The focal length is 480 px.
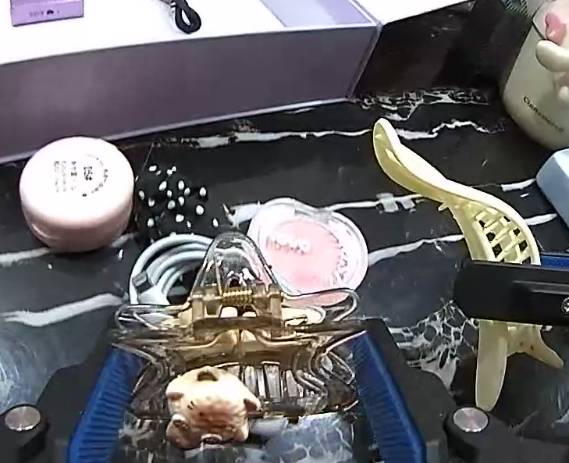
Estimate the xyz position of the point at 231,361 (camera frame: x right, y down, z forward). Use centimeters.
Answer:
(-1.1, 2.9, 10.3)

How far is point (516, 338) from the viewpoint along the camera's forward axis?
151 mm

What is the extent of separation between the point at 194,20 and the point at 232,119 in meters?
0.08

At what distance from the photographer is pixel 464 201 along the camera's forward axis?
0.15 metres

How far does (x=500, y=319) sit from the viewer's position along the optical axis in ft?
0.47

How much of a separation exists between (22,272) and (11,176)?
52 millimetres

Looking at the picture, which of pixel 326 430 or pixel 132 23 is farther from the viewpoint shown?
pixel 132 23

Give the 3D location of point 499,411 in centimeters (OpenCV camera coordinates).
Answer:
(10.1, 8.4, 19.6)

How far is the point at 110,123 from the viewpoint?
0.22 meters

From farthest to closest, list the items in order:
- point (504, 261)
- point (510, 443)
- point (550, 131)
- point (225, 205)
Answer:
point (550, 131) → point (225, 205) → point (504, 261) → point (510, 443)

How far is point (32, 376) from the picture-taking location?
151mm

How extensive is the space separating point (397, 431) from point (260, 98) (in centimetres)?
20.8

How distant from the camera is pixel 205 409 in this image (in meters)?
0.09

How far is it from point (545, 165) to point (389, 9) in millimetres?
153

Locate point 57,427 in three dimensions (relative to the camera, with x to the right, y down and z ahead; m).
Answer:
(-0.039, 0.035, 0.072)

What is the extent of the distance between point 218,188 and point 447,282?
0.12 m

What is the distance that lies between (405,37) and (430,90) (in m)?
0.07

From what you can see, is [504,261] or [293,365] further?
[504,261]

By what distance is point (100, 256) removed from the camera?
188 mm

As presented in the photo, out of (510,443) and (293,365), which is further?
(293,365)

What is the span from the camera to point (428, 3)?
26.2 cm

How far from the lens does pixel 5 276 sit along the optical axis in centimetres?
16.9

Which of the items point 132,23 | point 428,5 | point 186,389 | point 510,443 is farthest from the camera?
point 132,23
